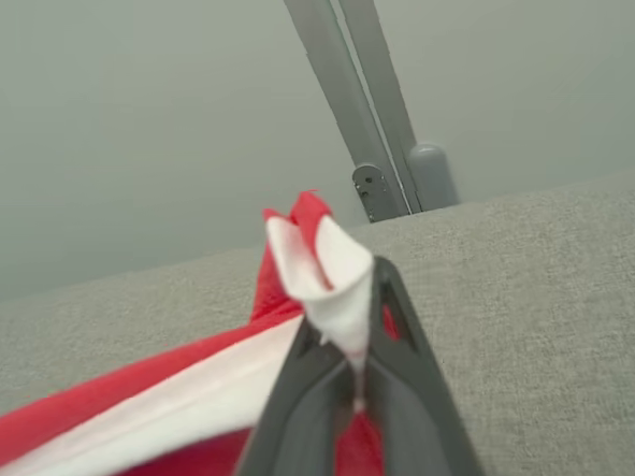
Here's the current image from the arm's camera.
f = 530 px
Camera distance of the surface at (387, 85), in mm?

about 521 millimetres

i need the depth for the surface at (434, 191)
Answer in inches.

about 23.5 inches

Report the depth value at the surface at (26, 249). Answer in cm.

about 75.0 centimetres

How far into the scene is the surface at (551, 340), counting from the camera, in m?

about 0.205 metres

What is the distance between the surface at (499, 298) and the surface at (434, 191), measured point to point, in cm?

about 37.5 centimetres

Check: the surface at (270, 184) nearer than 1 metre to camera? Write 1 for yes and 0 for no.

1

